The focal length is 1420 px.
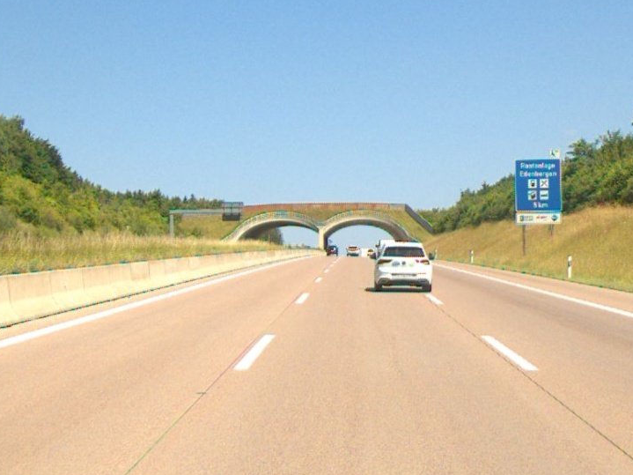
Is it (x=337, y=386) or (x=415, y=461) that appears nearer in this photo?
(x=415, y=461)

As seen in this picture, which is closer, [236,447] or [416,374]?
[236,447]

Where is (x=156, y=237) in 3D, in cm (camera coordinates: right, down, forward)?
(-534, 0, 4773)

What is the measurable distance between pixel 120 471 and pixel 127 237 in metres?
35.5

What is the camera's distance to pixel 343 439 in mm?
10863

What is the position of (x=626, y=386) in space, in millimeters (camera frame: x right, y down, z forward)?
(3268, 1502, 14885)

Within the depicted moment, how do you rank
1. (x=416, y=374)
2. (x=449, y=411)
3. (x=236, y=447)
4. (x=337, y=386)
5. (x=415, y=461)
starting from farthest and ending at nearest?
(x=416, y=374), (x=337, y=386), (x=449, y=411), (x=236, y=447), (x=415, y=461)

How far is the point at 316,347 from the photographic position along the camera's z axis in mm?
19838

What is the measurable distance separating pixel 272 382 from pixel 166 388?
118cm

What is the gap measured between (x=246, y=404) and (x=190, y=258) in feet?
136

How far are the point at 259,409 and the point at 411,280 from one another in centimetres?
2853

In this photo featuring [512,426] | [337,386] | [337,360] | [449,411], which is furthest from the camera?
[337,360]

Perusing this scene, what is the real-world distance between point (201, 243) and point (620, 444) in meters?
49.1

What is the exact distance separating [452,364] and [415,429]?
20.1 feet

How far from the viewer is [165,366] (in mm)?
17050

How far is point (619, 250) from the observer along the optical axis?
72.3 metres

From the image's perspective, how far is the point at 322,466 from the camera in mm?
9629

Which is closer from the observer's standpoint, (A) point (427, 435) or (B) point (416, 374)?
(A) point (427, 435)

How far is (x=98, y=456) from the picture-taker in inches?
396

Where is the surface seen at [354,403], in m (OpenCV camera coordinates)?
(0.36, 1.47, 13.26)

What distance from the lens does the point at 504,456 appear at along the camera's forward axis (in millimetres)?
10253

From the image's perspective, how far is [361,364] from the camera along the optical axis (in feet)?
57.1

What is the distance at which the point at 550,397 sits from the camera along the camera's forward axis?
13.8 meters
